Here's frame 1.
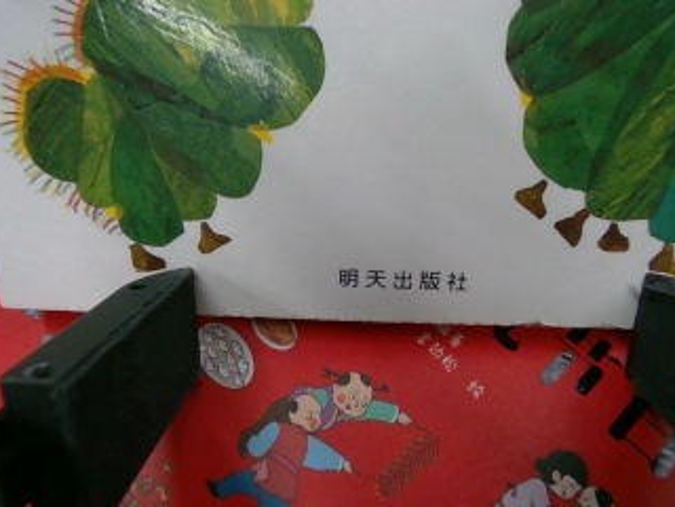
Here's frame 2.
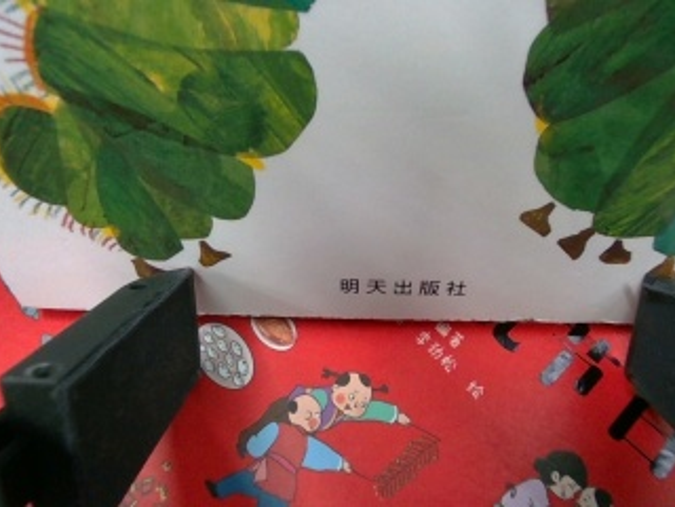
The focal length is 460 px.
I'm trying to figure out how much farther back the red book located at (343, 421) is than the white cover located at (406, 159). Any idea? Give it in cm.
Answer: 2.2 cm
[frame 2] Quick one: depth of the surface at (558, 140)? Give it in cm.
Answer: 6.5 cm
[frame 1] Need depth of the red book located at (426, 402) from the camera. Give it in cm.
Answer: 9.1 cm
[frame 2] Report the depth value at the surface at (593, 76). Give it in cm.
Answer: 5.9 cm
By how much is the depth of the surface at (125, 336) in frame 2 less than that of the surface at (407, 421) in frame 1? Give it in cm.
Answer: 2.4 cm
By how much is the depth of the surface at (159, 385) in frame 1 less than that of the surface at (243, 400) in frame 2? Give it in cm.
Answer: 2.1 cm
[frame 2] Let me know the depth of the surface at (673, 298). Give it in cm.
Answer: 7.0 cm
